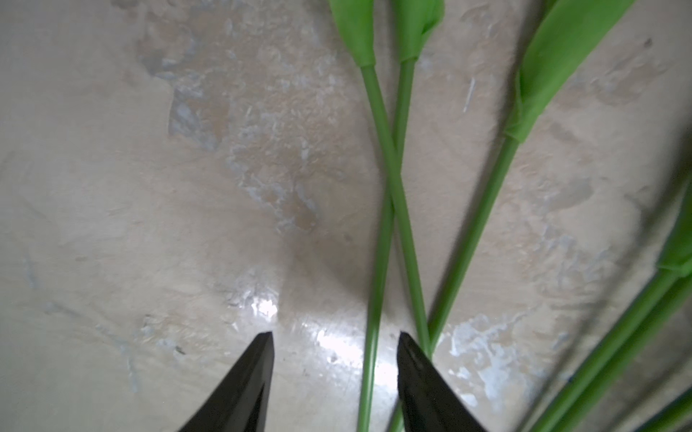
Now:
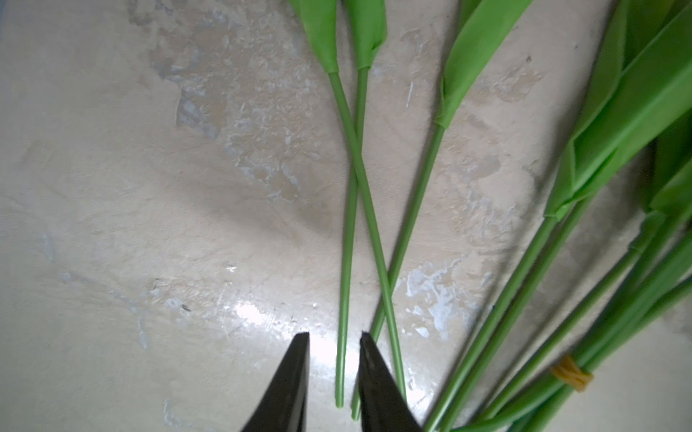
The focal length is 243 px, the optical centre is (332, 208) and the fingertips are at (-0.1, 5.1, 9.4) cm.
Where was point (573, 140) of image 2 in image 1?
out of view
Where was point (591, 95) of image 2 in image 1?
out of view
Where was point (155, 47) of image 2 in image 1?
[143, 36]
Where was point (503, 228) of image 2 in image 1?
[589, 276]
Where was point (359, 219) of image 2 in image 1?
[393, 256]
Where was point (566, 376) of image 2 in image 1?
out of view
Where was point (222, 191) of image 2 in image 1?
[222, 216]
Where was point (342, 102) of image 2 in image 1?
[378, 105]
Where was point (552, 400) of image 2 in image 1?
out of view
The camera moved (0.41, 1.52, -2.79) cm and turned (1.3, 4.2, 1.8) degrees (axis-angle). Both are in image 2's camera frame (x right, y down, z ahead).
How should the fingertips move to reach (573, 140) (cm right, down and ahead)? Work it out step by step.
Same point in image 1: out of view, so can't triangulate
Depth by eye ≈ 11.8 cm
Right of the camera ≈ 11.8 cm
Down from the camera ≈ -3.1 cm
From the fingertips = (right, down, depth) - fingertips = (11.8, -3.1, 11.8) - (-0.1, 5.1, 9.4) = (11.9, -8.2, 2.4) cm
If I closed now, would that point be between the fingertips? no
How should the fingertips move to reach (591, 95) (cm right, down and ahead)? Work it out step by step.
Same point in image 1: out of view, so can't triangulate
Depth by eye ≈ 12.1 cm
Right of the camera ≈ 13.0 cm
Down from the camera ≈ -5.3 cm
From the fingertips = (right, down, depth) - fingertips = (13.0, -5.3, 12.1) - (-0.1, 5.1, 9.4) = (13.1, -10.4, 2.7) cm
If I closed now, would that point be between the fingertips? no
